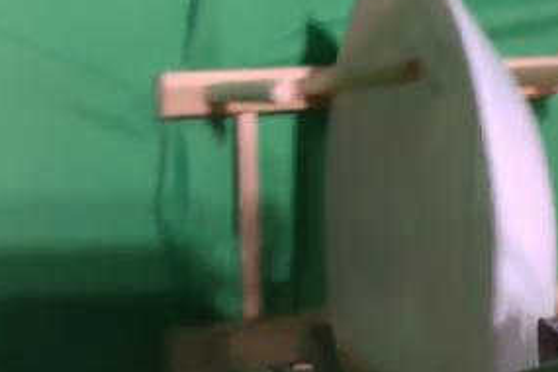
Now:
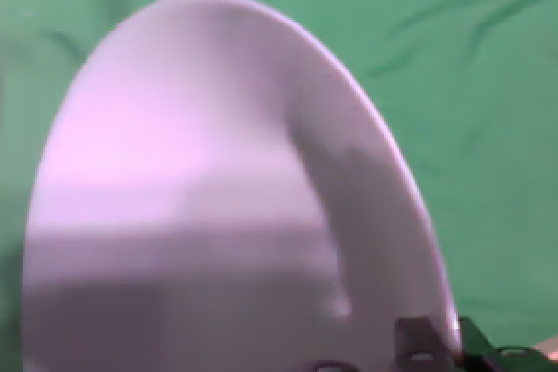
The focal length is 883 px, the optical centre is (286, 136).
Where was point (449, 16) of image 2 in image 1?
hidden
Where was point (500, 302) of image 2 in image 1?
hidden
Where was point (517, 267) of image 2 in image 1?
hidden
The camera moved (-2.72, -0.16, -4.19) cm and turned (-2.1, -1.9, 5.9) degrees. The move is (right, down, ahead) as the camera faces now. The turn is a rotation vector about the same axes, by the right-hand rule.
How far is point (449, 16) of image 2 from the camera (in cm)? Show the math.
Match in image 1: hidden, so can't triangulate
Depth by eye ≈ 47.1 cm
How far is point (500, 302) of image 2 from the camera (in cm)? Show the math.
Match in image 1: hidden, so can't triangulate
Depth by eye ≈ 48.6 cm
